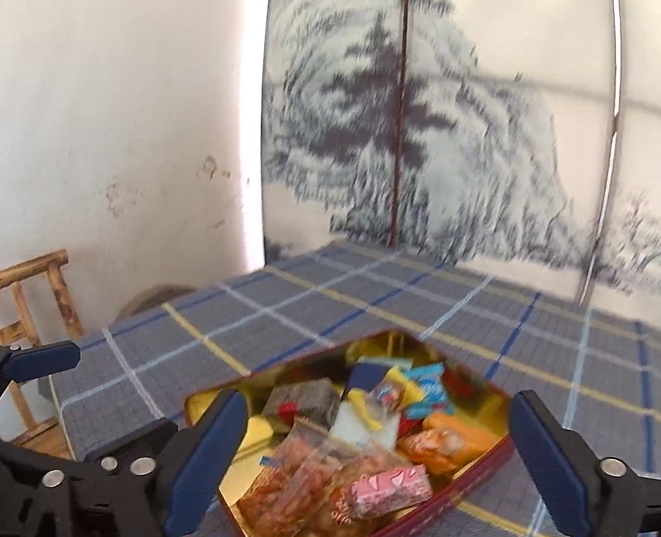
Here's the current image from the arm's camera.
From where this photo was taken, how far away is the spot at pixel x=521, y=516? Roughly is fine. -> 19 cm
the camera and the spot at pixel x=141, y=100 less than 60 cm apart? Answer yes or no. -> no
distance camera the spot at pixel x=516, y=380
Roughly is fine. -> 35 cm
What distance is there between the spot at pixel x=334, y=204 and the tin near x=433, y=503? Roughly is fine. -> 87 cm
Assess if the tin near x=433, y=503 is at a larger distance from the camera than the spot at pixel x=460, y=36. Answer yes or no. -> no
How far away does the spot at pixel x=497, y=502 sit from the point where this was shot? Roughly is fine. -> 21 cm
